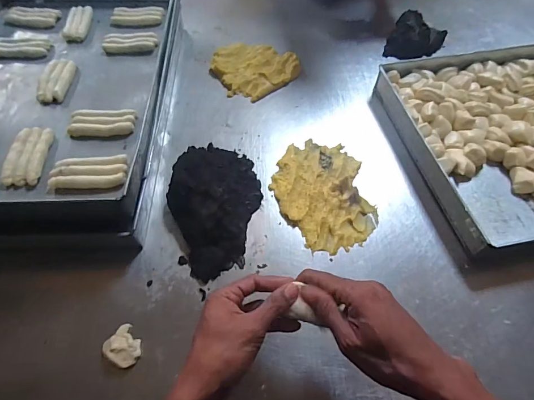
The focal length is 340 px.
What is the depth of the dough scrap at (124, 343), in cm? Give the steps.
Opposite edges: (102, 354), (132, 326)
Physical span: about 5.2 cm
Span in the image = sqrt((132 - 102)^2 + (354 - 326)^2) = 41 px
Distance from the camera = focal length * physical span / span in the image = 340 * 5.2 / 41 = 43.1 cm
